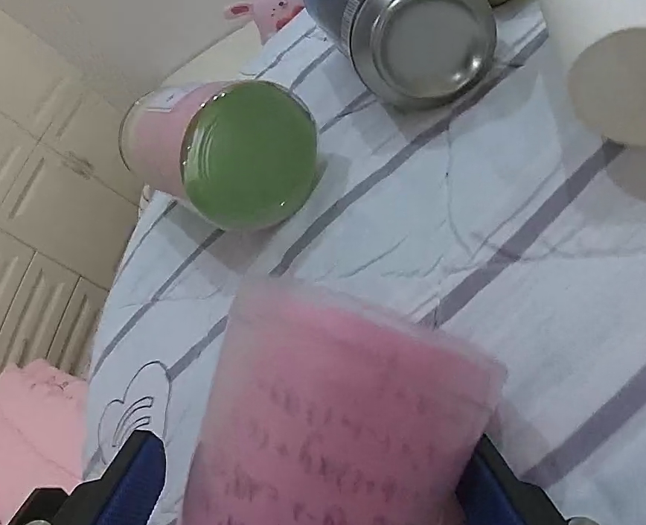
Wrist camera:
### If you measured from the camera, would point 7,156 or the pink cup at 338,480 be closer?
The pink cup at 338,480.

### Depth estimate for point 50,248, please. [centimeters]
160.3 cm.

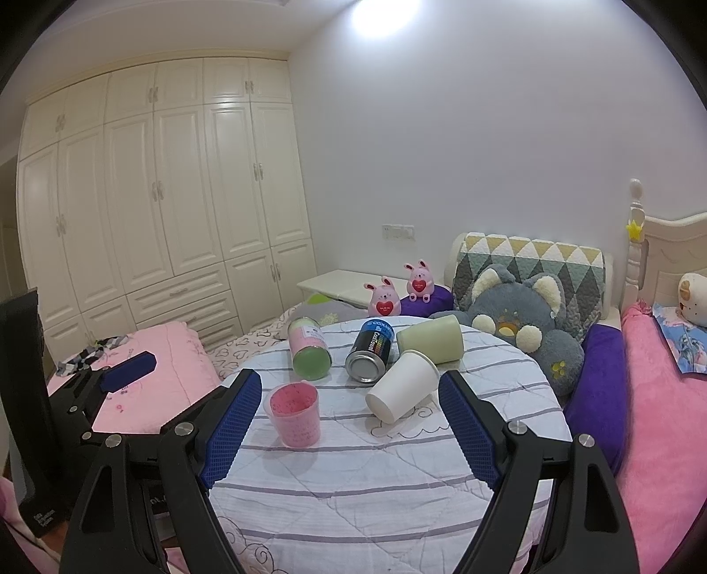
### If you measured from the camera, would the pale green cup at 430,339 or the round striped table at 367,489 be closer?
The round striped table.

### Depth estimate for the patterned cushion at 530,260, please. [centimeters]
90.7 cm.

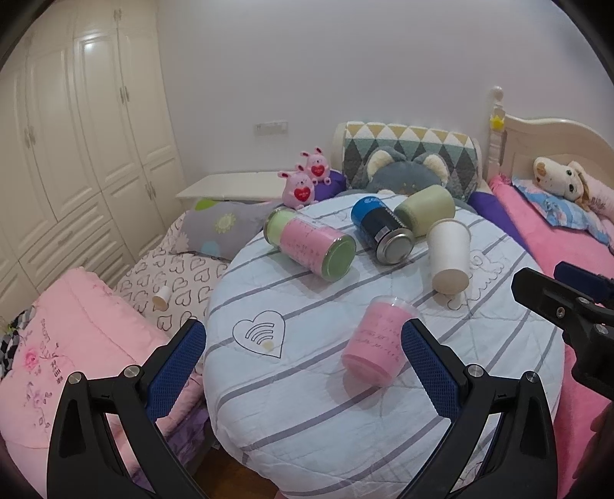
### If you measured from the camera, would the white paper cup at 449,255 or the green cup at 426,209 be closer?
The white paper cup.

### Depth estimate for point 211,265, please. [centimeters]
109.4 cm.

